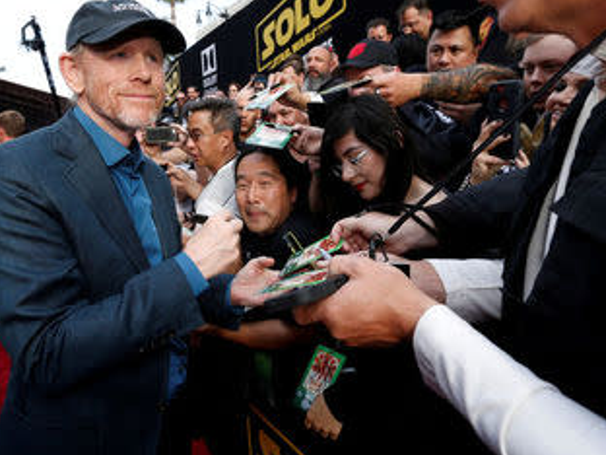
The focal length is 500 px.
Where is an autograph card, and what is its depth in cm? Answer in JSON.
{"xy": [296, 280], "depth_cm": 82.8}
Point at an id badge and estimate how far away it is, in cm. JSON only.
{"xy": [319, 376], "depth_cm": 97.2}
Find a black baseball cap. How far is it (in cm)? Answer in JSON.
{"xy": [119, 24], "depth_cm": 92.5}
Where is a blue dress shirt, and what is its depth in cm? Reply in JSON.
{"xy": [144, 220], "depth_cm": 101.3}
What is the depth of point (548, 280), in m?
0.545
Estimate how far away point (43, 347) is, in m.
0.749
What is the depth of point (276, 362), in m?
1.160
